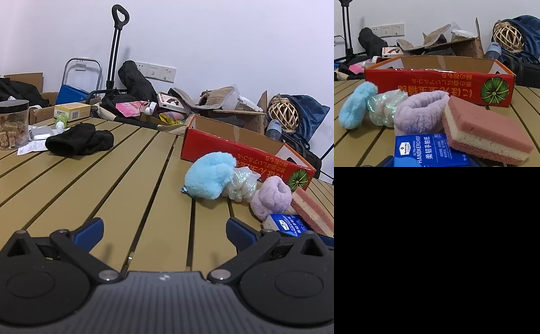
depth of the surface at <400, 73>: 33.8 cm
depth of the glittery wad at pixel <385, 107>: 22.1 cm
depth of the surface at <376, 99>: 22.9 cm
